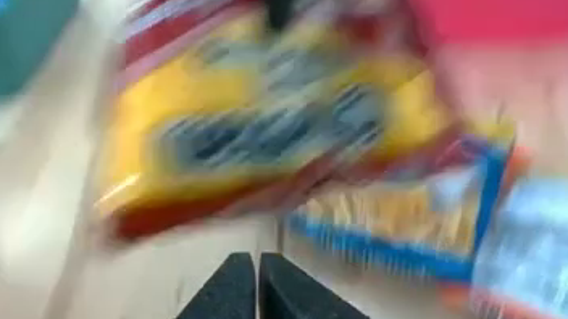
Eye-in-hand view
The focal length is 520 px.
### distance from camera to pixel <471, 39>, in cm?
About 42.9 centimetres.

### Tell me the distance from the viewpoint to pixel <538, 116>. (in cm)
Around 37.3 centimetres.

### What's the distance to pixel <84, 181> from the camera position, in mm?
347 millimetres.

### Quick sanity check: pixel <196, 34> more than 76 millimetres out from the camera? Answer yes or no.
yes

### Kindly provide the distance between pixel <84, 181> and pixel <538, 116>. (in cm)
About 30.8 centimetres apart.

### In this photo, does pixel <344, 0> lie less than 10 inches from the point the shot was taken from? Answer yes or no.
yes

